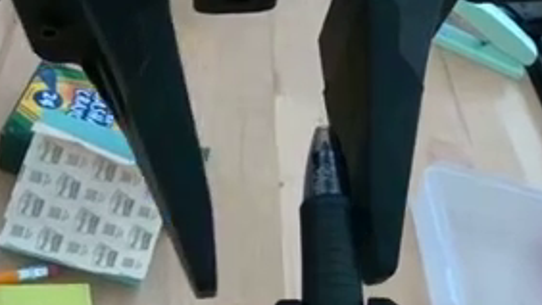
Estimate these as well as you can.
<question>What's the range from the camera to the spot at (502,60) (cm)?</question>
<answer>64.1</answer>
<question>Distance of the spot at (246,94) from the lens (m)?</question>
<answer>0.468</answer>
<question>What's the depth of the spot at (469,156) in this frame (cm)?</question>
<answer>52.7</answer>
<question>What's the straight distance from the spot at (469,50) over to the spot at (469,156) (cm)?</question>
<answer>15.4</answer>
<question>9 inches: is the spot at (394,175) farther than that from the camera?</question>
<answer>no</answer>
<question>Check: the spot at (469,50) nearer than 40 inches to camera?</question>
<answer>yes</answer>
